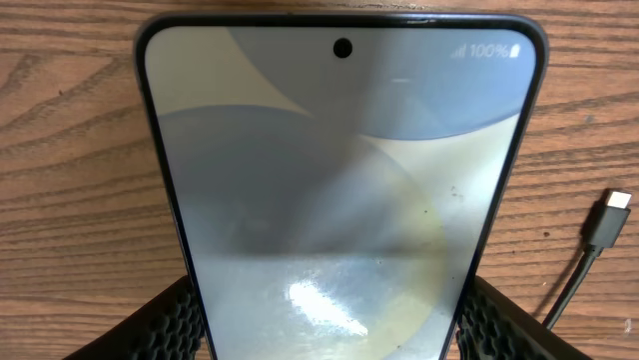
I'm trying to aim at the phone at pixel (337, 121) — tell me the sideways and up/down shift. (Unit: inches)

right 0.2 inches; up 2.1 inches

